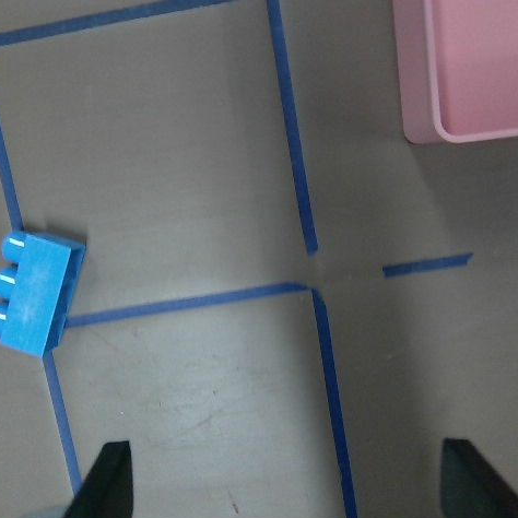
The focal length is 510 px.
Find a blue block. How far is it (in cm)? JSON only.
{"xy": [36, 286], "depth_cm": 39.9}
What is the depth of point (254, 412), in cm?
44.2
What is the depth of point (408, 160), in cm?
40.7
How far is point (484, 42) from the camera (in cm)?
39.0
